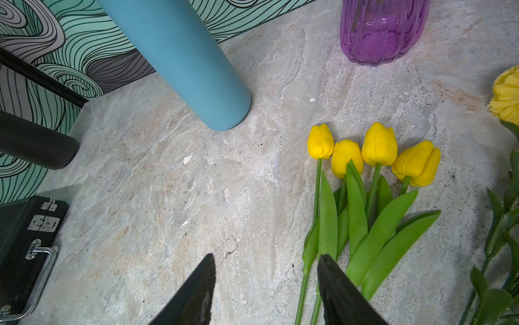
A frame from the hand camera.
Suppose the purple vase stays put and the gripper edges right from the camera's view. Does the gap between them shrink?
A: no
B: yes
B
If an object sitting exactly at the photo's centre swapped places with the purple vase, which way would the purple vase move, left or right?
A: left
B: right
A
